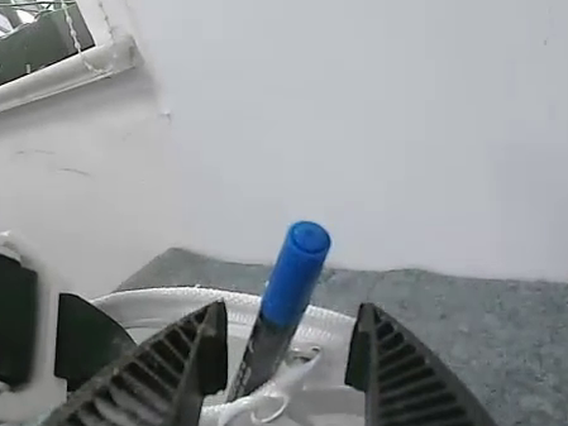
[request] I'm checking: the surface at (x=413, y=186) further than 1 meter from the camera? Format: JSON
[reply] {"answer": false}
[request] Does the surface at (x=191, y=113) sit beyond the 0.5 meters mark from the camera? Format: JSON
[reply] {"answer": true}
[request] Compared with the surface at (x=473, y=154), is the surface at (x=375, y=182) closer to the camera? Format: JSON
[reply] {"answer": false}
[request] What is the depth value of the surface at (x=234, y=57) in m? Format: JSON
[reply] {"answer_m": 0.546}
